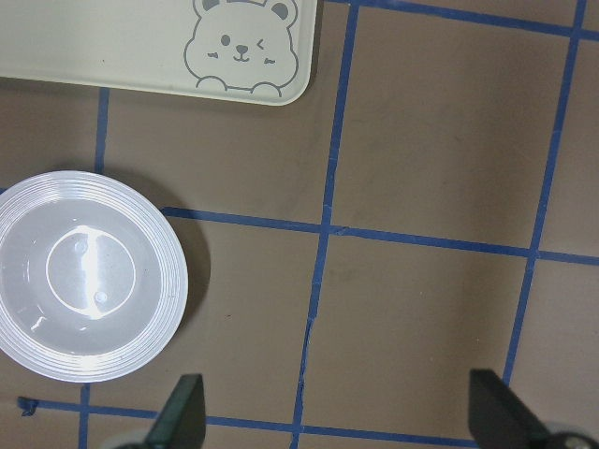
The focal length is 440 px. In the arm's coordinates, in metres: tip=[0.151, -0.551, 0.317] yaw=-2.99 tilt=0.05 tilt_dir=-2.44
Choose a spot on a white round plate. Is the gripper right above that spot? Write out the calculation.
White round plate: at (94, 268)
Going straight down, the gripper lands at: (301, 252)
Offset right in the picture ≈ -0.224 m
Offset up in the picture ≈ -0.010 m
Picture right, in the arm's axes = (cos(yaw), sin(yaw)) = (cos(-2.99), sin(-2.99)) = (-0.989, -0.151)
Picture up, in the arm's axes = (-sin(yaw), cos(yaw)) = (0.151, -0.989)
Move = offset right · picture right + offset up · picture up = -0.224 · (-0.989, -0.151) + (-0.010) · (0.151, -0.989) = (0.220, 0.044) m
New position = tip + move = (0.151, -0.551) + (0.220, 0.044) = (0.371, -0.507) m
Length of the move = √(0.220² + 0.044²) = 0.224 m
Lined up (within 0.02 m)? 0.224 ≥ 0.02, so no
